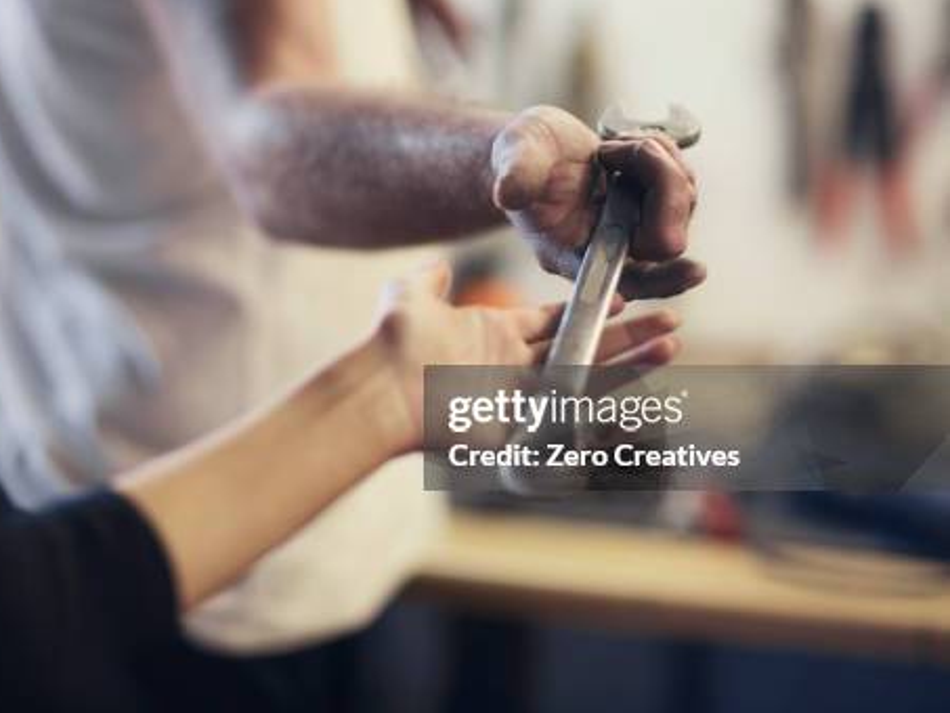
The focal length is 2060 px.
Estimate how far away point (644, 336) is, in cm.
118.5
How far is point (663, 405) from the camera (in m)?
1.250
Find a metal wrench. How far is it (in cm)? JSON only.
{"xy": [609, 250], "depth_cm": 112.4}
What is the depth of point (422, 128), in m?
1.225
